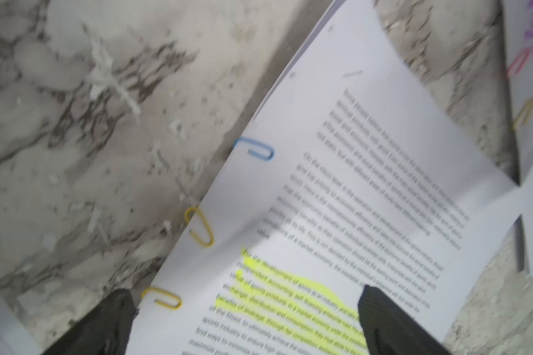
For a loop over y counting down from height-1 in top-left-origin pixel coordinates, which is reached first, the yellow paperclip at (194, 208) or the blue paperclip at (254, 153)?
A) the yellow paperclip
B) the blue paperclip
Answer:
A
Treating the image as a 2D array with row 0 at the bottom, is the blue paperclip at (254, 153) in a higher-numbered row than the yellow paperclip at (194, 208)?
A) yes
B) no
Answer:
A
